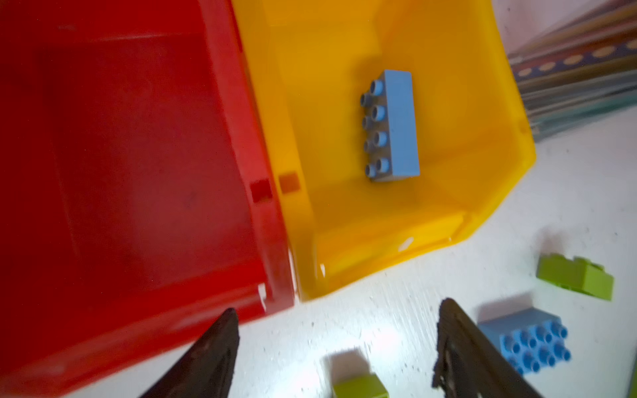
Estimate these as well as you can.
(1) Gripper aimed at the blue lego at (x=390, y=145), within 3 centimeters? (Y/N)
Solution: N
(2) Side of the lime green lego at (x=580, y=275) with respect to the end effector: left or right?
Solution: right
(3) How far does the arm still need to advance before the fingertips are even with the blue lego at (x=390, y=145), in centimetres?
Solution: approx. 7.3 centimeters
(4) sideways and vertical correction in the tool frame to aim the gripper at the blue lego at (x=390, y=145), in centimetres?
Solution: right: 4.5 centimeters; up: 5.2 centimeters
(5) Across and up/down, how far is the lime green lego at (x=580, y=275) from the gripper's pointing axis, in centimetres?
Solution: right: 20.8 centimeters; down: 4.4 centimeters
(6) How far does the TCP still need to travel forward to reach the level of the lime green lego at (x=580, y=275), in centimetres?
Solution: approx. 6.7 centimeters
